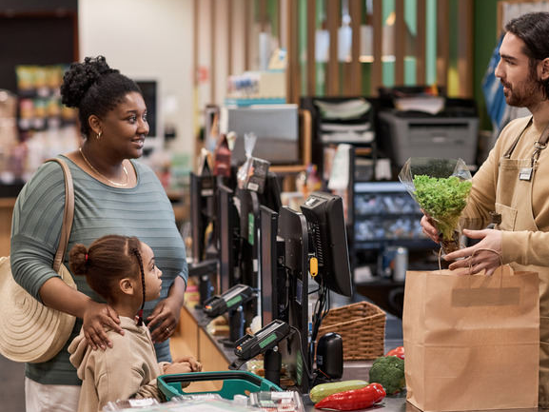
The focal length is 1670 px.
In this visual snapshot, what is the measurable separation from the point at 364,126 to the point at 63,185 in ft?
18.6

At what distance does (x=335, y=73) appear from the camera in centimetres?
1196

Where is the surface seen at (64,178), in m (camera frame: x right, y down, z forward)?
(-0.61, -0.08, 4.85)

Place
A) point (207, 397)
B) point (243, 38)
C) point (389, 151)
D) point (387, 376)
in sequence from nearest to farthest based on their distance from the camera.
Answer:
point (207, 397) < point (387, 376) < point (389, 151) < point (243, 38)

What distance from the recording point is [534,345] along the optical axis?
4231mm

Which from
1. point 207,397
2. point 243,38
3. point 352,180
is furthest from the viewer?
point 243,38

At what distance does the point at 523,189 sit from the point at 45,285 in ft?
4.42

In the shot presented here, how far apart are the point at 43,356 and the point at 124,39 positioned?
15380 mm

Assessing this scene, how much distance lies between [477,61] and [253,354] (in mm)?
7182

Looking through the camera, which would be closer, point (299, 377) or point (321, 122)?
point (299, 377)

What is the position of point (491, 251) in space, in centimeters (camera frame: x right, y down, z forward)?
(52, 11, 400)

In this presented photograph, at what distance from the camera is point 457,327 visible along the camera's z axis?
4.14 meters

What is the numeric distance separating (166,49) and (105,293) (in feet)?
51.9

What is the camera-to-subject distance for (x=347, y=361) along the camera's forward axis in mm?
5695

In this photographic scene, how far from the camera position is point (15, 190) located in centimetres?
1777

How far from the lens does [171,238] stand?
5.17 meters

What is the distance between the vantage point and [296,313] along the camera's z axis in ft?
16.8

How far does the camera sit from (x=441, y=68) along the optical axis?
11.9m

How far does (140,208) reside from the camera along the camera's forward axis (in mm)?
5089

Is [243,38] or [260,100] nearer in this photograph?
[260,100]

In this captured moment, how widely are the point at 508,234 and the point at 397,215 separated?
620 centimetres

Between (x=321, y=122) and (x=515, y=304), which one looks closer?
(x=515, y=304)

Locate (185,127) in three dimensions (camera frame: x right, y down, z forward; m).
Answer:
(-1.10, -0.96, 20.55)
